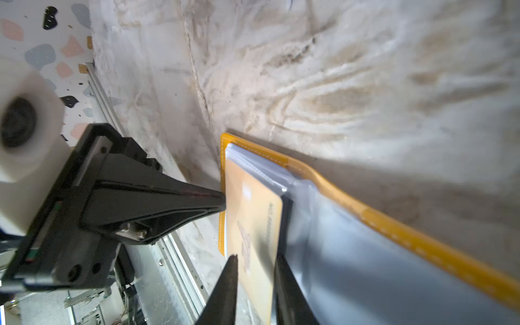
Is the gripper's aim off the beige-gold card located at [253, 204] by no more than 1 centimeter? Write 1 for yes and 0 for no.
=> 0
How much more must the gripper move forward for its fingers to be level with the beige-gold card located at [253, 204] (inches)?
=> 0.6 inches in the pointing direction.
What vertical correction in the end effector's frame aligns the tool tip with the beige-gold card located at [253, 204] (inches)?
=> It's 1.0 inches up.
